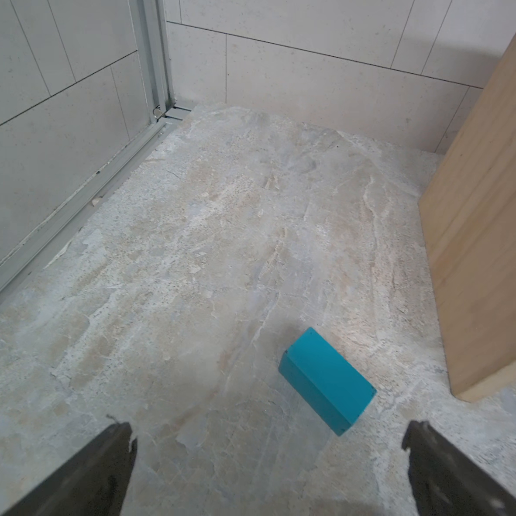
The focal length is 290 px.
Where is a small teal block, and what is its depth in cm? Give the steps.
Position in the image: (326, 379)
Endpoints: (306, 401), (346, 360)
Size in pixels = √((346 − 306)² + (401 − 360)²) = 57 px
Actual size ≈ 3.3 cm
Distance from the camera = focal length × actual size ÷ size in pixels = 290 × 3.3 ÷ 57 = 16.8 cm
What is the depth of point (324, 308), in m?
0.216
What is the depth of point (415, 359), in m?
0.199
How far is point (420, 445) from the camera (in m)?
0.081
